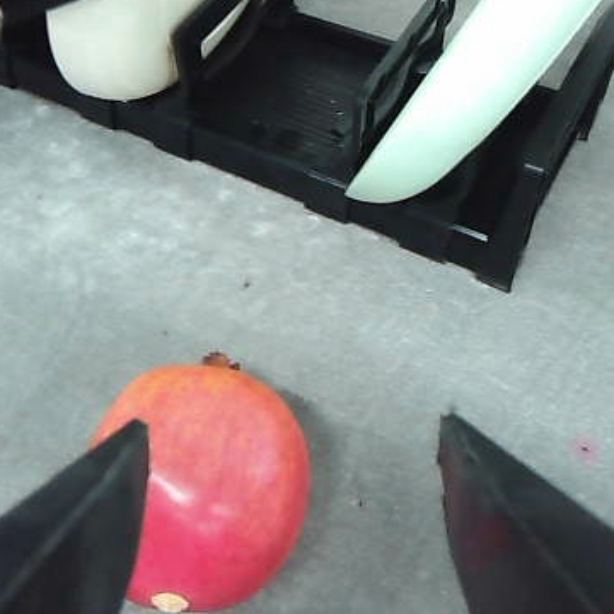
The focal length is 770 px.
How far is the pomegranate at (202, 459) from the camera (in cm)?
24.2
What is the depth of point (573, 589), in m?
0.08
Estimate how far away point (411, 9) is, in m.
0.47
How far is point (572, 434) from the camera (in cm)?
30.7
